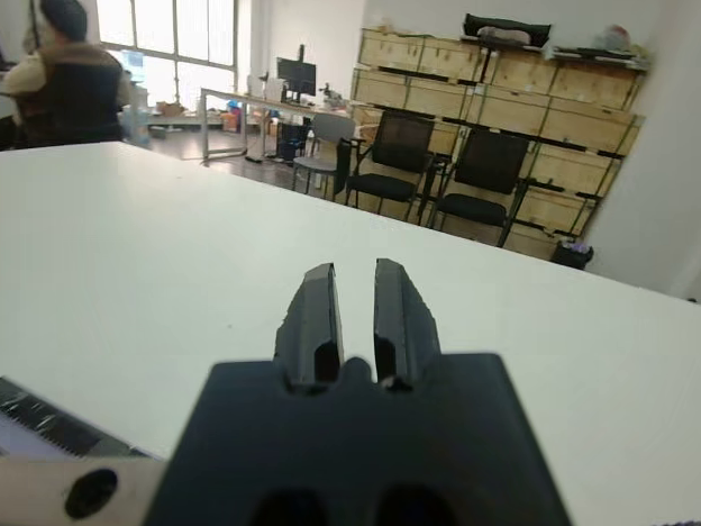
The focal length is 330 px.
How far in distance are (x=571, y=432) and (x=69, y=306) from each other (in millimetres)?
413

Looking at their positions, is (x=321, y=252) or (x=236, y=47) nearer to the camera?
(x=321, y=252)

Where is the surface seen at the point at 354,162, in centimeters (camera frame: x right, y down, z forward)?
(3.3, -80.3, 272.5)

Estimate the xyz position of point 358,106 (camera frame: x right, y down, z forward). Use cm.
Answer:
(8.1, -144.7, 318.1)

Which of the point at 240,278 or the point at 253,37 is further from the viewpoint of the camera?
the point at 253,37

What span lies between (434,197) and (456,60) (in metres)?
1.100

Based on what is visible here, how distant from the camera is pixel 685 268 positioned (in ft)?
6.548

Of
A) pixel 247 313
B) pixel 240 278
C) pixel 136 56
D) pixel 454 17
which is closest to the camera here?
pixel 247 313

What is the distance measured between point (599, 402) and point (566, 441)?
0.231 ft

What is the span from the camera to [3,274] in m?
0.309

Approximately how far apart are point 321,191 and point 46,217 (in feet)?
8.660

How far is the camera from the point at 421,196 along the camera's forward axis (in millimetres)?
2535

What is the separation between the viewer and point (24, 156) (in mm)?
671

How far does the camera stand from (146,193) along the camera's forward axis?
0.580 m

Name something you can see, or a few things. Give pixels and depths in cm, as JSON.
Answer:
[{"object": "seated person", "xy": [60, 74], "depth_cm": 174.2}]

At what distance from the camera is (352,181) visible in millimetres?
2444

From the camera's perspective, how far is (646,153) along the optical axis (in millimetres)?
2047

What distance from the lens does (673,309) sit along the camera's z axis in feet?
1.569
